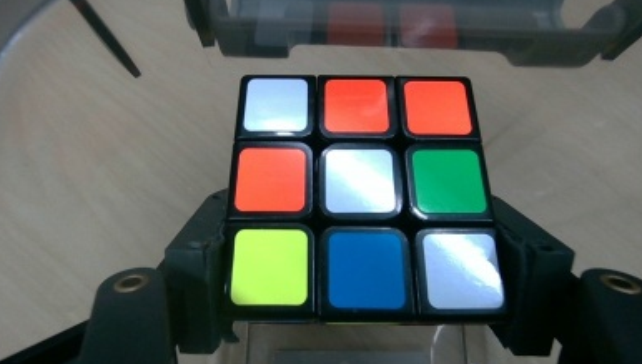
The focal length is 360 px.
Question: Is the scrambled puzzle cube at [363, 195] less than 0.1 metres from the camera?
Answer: yes

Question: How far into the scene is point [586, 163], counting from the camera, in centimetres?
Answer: The distance from the camera to point [586, 163] is 19.7 centimetres.

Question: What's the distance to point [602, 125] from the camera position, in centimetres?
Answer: The range from the camera to point [602, 125] is 20.4 centimetres.

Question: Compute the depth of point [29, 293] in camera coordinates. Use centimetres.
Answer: Along the camera's viewing axis, point [29, 293] is 17.0 centimetres out.

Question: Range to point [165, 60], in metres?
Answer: In camera coordinates, point [165, 60] has a depth of 0.208 metres.

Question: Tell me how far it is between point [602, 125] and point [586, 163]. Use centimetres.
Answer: The distance separating point [602, 125] and point [586, 163] is roughly 2.7 centimetres.

